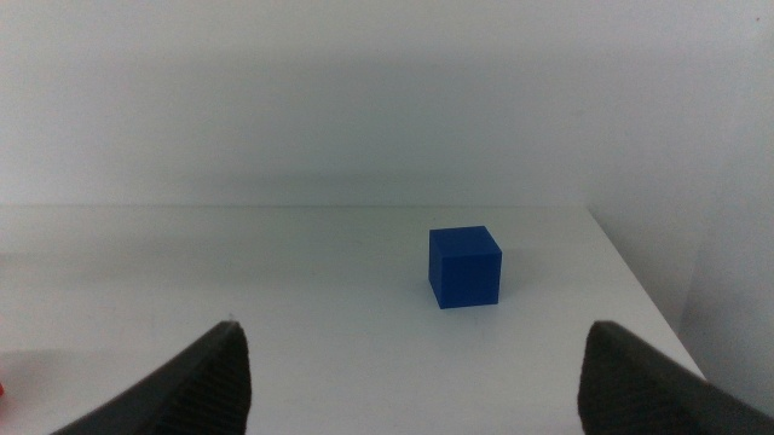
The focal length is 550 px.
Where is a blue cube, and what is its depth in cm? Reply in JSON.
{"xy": [466, 266], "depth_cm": 44.0}
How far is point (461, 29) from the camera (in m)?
0.563
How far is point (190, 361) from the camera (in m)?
0.096
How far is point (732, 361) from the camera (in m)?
0.570
